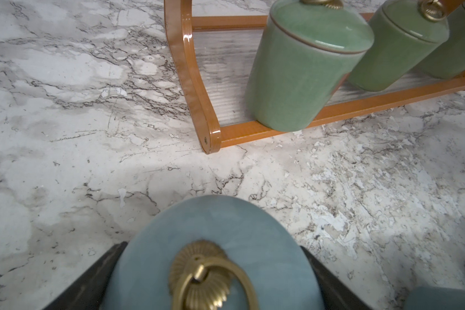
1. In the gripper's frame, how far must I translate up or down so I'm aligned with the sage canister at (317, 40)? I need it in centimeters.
9 up
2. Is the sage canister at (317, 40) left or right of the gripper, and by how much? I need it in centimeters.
7 to the right
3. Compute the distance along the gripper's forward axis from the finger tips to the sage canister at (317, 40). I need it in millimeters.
73
